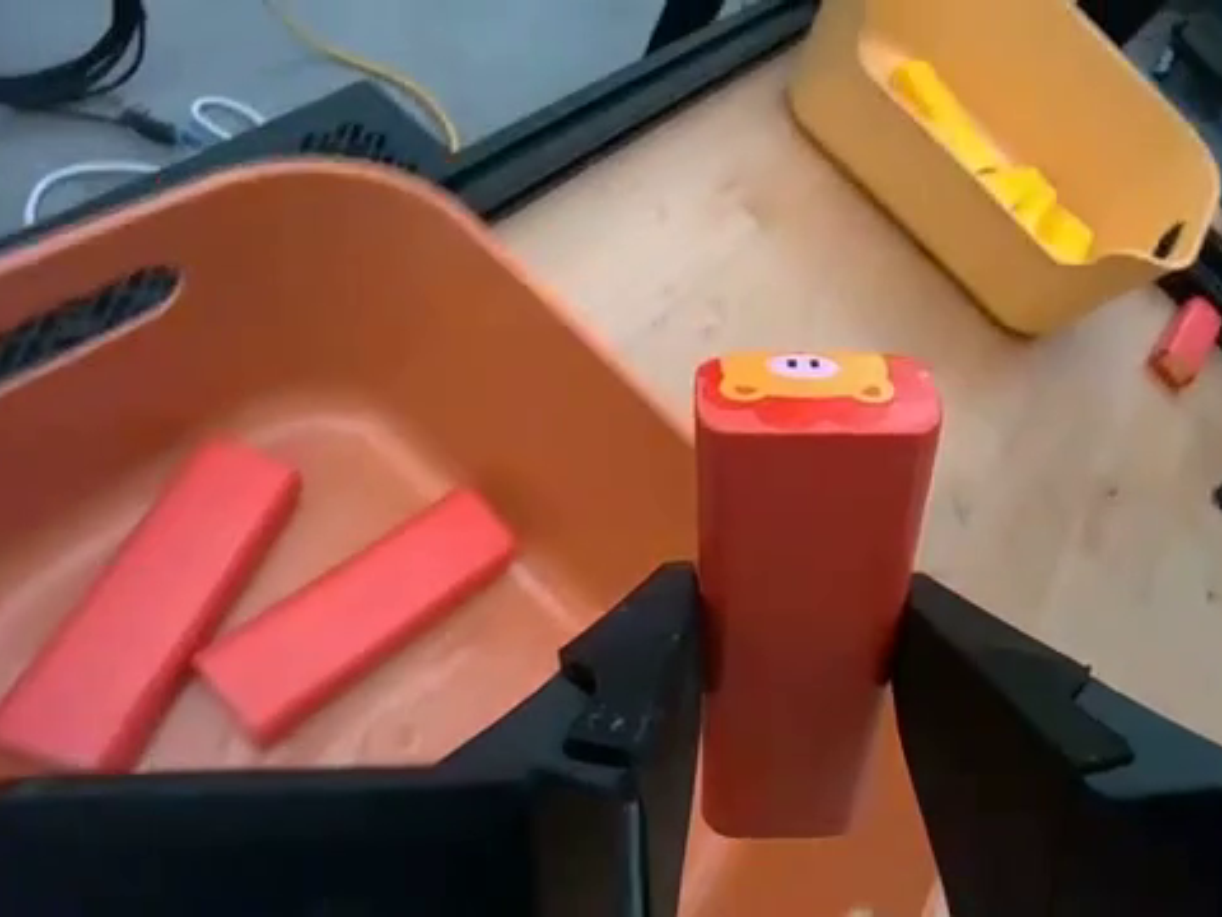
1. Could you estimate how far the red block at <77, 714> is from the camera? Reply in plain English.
Close to 17 centimetres.
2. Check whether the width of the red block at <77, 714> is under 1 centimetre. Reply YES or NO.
NO
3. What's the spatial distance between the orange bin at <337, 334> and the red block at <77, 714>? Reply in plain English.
About 10 centimetres.
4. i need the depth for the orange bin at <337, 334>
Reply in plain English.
It's about 21 centimetres away.
